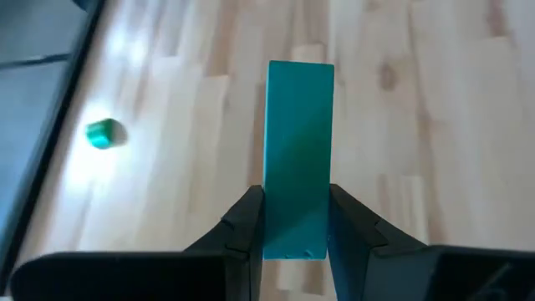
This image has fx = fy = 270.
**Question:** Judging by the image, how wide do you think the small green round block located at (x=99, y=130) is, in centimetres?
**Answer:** Close to 3.5 cm.

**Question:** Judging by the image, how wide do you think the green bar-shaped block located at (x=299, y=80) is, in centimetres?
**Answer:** Close to 2.3 cm.

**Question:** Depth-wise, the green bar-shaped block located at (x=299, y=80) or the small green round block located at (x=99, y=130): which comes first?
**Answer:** The green bar-shaped block is closer.

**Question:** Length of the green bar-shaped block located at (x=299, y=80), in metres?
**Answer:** Roughly 0.070 m.

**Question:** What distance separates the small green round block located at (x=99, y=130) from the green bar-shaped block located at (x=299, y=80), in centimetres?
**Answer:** Approximately 37.3 cm.

